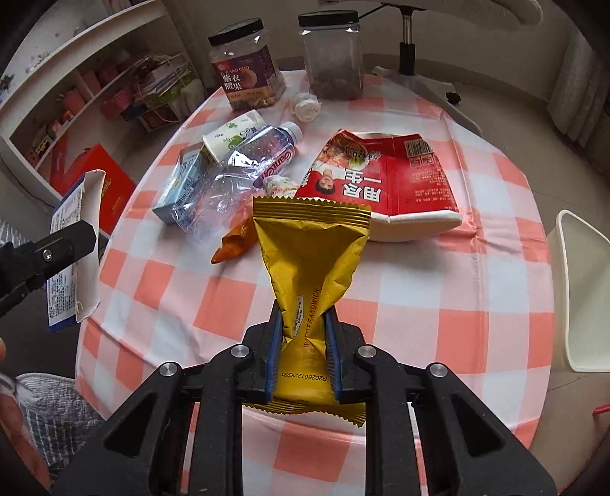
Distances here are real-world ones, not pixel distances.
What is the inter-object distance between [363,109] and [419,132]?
0.096 m

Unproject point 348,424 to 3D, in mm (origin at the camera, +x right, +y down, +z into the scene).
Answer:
(34, 138, 146)

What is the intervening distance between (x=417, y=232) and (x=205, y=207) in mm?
215

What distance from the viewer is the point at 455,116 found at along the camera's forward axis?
0.529 meters

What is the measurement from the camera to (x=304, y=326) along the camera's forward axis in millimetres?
109

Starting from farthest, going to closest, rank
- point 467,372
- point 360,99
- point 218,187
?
1. point 360,99
2. point 218,187
3. point 467,372

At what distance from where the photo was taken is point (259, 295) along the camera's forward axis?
0.211m

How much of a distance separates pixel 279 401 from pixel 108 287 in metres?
0.325

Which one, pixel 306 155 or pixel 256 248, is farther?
pixel 306 155

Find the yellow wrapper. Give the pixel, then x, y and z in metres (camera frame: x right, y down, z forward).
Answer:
(310,259), at (0.003, 0.005, 0.117)

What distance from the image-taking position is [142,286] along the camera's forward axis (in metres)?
0.241

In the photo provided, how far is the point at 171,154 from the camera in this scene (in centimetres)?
35.9

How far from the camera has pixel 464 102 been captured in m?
0.701

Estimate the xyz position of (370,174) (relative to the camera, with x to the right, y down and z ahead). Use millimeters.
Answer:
(60, -68, 201)

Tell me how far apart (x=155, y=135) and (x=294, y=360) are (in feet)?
4.657

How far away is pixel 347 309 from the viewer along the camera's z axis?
19.1 centimetres

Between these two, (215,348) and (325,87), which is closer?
(215,348)

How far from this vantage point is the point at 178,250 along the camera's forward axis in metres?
0.254

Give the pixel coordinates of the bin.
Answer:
(583, 290)
